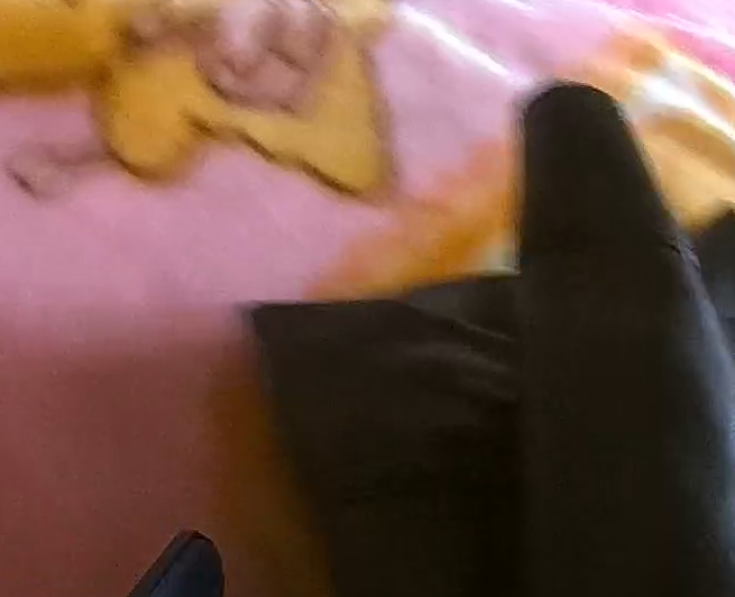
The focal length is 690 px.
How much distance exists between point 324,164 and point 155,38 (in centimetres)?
8.9

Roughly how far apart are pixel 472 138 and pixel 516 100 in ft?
0.136

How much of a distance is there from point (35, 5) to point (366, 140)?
15.2cm

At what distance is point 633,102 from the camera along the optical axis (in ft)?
1.143

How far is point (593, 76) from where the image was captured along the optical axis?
34.9cm

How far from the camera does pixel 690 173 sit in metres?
0.330

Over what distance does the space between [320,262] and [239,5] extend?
0.432ft

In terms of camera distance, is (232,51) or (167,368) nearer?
(167,368)

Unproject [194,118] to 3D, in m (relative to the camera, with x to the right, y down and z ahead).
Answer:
(-0.067, -0.067, 0.250)

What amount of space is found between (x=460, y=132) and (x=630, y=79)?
0.140 m

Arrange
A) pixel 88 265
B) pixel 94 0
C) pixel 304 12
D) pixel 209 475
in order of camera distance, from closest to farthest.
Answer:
pixel 209 475, pixel 88 265, pixel 94 0, pixel 304 12

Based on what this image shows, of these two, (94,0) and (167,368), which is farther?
(94,0)

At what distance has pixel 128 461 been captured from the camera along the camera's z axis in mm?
171

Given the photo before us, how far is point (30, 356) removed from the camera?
17.8 centimetres

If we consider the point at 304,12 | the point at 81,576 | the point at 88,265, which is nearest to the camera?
the point at 81,576

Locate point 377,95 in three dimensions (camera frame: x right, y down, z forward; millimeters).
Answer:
(2, -86, 285)

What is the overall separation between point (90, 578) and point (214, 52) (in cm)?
20.0

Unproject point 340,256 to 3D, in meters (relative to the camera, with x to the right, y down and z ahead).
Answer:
(-0.009, -0.014, 0.234)

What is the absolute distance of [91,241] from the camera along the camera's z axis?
206 millimetres

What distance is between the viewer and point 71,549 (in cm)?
15.3

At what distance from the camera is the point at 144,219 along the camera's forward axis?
21.8 cm

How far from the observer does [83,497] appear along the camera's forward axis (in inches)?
6.37

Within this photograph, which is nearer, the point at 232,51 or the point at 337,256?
the point at 337,256
